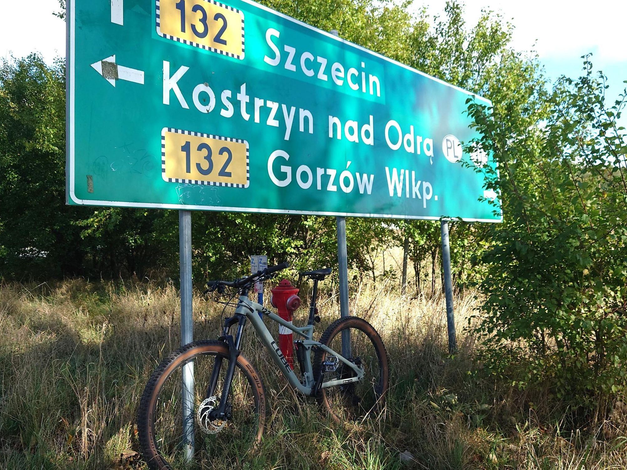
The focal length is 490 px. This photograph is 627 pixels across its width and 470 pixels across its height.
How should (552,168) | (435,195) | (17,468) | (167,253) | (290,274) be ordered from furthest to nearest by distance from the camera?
(167,253), (290,274), (435,195), (552,168), (17,468)

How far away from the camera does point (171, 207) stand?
9.20ft

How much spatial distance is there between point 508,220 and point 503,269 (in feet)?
2.14

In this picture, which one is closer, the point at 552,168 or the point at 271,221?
the point at 552,168

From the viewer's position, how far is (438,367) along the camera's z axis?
418 cm

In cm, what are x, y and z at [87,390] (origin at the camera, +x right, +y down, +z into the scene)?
(-155, 106, 338)

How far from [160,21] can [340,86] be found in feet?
5.27

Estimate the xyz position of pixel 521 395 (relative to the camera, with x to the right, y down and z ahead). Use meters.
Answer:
(1.55, 1.20, 3.68)

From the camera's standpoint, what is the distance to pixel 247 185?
3203mm

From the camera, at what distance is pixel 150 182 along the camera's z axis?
8.95 ft

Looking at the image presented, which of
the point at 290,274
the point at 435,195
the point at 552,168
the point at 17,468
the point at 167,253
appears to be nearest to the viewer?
the point at 17,468

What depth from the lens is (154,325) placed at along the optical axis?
5989 millimetres

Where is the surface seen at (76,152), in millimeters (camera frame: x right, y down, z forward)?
(-1178, -409, 2450)

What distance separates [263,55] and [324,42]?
73 cm

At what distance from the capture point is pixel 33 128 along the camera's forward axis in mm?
14472

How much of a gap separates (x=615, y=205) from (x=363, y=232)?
622 cm

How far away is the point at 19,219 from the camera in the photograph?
13964mm

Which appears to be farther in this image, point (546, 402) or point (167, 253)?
point (167, 253)

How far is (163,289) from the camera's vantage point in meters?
9.93

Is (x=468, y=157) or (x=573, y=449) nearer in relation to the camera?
(x=573, y=449)

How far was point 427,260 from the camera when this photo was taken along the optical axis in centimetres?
1008

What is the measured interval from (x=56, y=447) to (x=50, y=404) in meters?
0.66

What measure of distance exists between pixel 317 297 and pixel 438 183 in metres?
4.12
